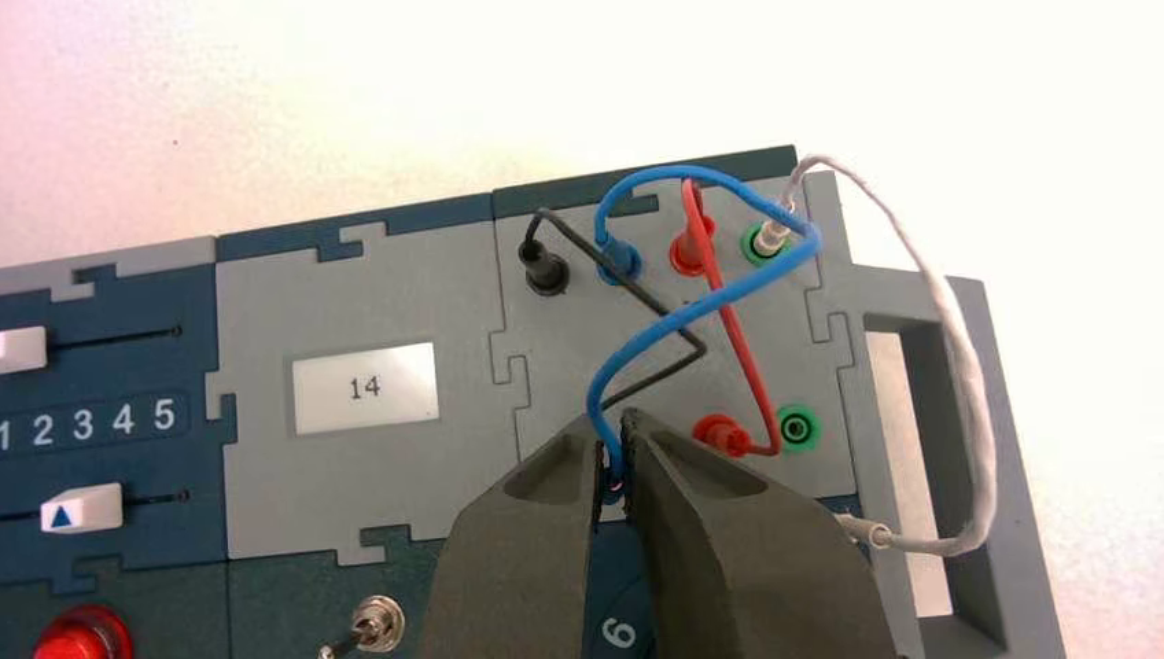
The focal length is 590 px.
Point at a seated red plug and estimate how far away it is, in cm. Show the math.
Position in the image: (721, 434)
Endpoints: (698, 420), (751, 446)
Span in the image = √((751 − 698)² + (446 − 420)²) = 59 px
Actual span ≈ 1.7 cm
Depth = focal length × actual span ÷ span in the image = 590 × 1.7 ÷ 59 = 17.0 cm
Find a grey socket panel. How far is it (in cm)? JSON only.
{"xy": [549, 371], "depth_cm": 18.6}
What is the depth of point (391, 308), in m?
0.194
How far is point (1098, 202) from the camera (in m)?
0.219
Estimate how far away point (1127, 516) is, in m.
0.211
